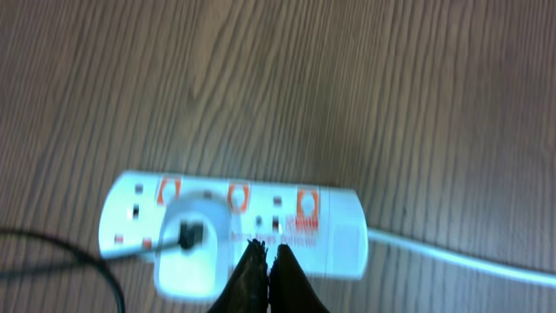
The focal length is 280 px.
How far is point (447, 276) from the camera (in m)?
0.238
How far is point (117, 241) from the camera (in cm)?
21.8
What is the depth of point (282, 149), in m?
0.252
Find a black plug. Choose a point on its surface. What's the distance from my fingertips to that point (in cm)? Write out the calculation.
Where the fingertips would meet: pixel (275, 258), depth ≈ 9.5 cm
Black plug: pixel (192, 230), depth ≈ 18.9 cm
Forward = object depth - fingertip depth = 18.9 - 9.5 = 9.4 cm
Right of the fingertips ≈ -5.6 cm
Down from the fingertips ≈ 1.6 cm
Total distance = sqrt(forward^2 + right^2 + down^2) = sqrt(9.4^2 + (-5.6)^2 + 1.6^2) = 11.1 cm
